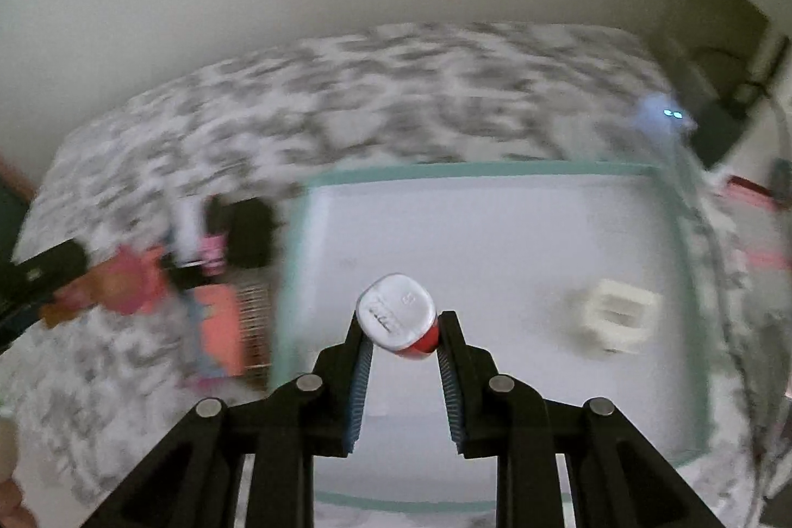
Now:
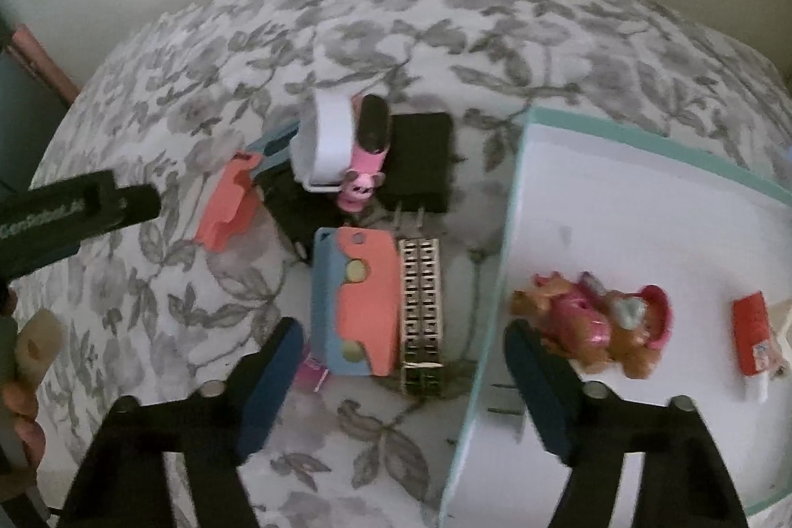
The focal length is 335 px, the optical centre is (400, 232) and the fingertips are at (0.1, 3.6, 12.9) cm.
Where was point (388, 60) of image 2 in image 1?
[240, 155]
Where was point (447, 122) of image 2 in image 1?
[262, 203]
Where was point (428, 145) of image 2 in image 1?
[253, 221]
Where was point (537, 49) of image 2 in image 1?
[345, 116]
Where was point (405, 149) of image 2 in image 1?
[238, 228]
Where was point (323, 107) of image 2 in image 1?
[183, 208]
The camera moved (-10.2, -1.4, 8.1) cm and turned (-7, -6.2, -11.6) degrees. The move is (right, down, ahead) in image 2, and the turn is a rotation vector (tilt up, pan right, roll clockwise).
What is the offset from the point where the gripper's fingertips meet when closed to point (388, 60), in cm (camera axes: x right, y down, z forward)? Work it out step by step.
In image 1: (240, 155)
Lens distortion: too large to triangulate
Estimated depth ≈ 24.0 cm
Right of the camera ≈ -1.0 cm
Down from the camera ≈ -13.6 cm
Offset = (right, down, depth) − fingertips = (-1.0, -13.6, 24.0) − (0.1, 3.6, 12.9) = (-1.1, -17.2, 11.1) cm
Would closing now pinch that exact spot? no
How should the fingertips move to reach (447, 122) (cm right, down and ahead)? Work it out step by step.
In image 1: (262, 203)
Lens distortion: too large to triangulate
Estimated depth ≈ 17.7 cm
Right of the camera ≈ 2.5 cm
Down from the camera ≈ -6.1 cm
Offset = (right, down, depth) − fingertips = (2.5, -6.1, 17.7) − (0.1, 3.6, 12.9) = (2.4, -9.7, 4.8) cm
Would closing now pinch that exact spot? no
